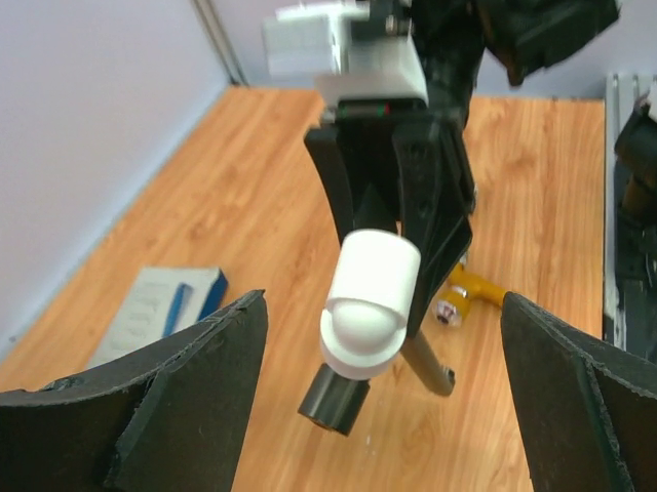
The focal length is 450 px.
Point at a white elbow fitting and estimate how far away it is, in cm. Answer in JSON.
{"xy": [362, 322], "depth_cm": 16.7}
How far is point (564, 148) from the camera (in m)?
0.648
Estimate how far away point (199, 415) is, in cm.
9.4
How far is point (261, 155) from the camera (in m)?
0.743
